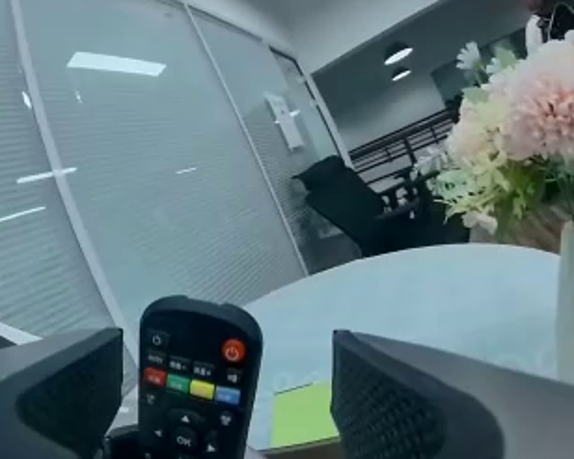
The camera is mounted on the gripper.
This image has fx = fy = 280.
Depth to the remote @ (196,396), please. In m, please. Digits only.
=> 0.09
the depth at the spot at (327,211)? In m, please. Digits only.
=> 1.71
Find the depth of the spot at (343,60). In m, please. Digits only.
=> 3.28
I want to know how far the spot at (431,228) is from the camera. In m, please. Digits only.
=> 1.82
